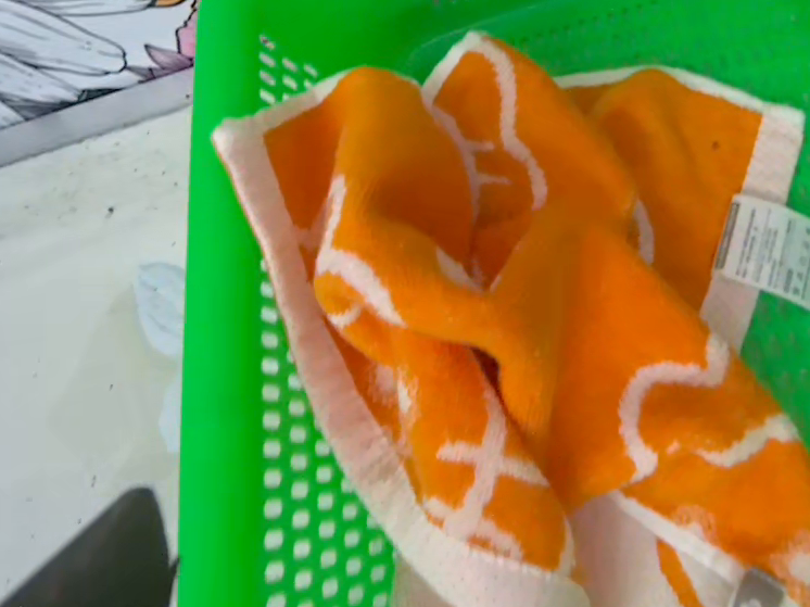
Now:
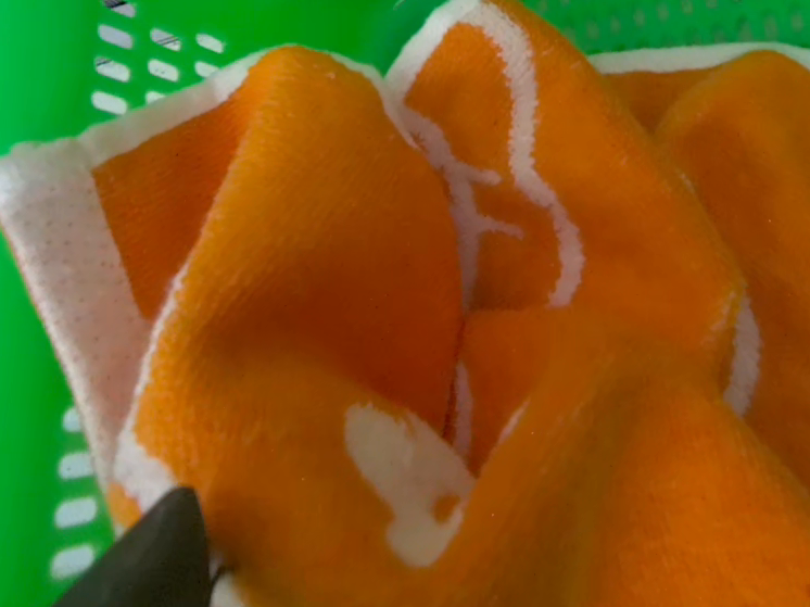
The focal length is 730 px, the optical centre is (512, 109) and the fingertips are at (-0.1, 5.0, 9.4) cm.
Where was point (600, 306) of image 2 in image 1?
[559, 203]
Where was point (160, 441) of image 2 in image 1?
[352, 244]
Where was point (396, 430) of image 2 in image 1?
[455, 265]
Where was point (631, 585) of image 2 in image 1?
[585, 346]
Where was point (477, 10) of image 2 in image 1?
[479, 44]
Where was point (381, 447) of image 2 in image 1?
[451, 269]
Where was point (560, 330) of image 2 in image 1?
[536, 214]
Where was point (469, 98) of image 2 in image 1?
[475, 97]
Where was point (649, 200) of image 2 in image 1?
[585, 148]
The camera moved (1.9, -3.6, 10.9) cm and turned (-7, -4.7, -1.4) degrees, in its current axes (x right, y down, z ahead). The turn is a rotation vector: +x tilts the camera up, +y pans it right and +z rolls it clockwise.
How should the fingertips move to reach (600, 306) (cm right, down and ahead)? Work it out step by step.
Same point in image 1: (559, 203)
Lens distortion: small
Corrected for the turn = (559, 203) rotated by (7, 4.7, 1.4) degrees = (618, 116)
Parallax in y = 116 - 306 = -190 px
Pixels from centre = 116 - 109 = 7 px
Depth = (focal length * move down - pixels from centre * move ahead) / parallax = (730 * (-3.6) - 7 * 10.9) / (-190) = (-2628 - 76.3) / (-190) = -2704.3 / (-190) = 14.2 cm
Right of the camera: about 1.7 cm
Down from the camera: about 3.6 cm
Offset = (right, down, depth) - fingertips = (1.7, 3.6, 14.2) - (-0.1, 5.0, 9.4) = (1.8, -1.4, 4.8) cm
Would the fingertips close on that exact spot? no
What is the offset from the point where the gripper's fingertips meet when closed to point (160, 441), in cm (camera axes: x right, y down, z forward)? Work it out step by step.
Same point in image 1: (352, 244)
Lens distortion: small
Corrected for the turn = (352, 244) rotated by (7, 4.7, 1.4) degrees = (414, 149)
Parallax in y = 149 - 441 = -292 px
Pixels from centre = 149 - 109 = 40 px
Depth = (focal length * move down - pixels from centre * move ahead) / parallax = (730 * (-3.6) - 40 * 10.9) / (-292) = (-2628 - 436) / (-292) = -3064 / (-292) = 10.5 cm
Right of the camera: about -5.1 cm
Down from the camera: about 4.4 cm
Offset = (right, down, depth) - fingertips = (-5.1, 4.4, 10.5) - (-0.1, 5.0, 9.4) = (-5.0, -0.6, 1.1) cm
Would the fingertips close on that exact spot? maybe
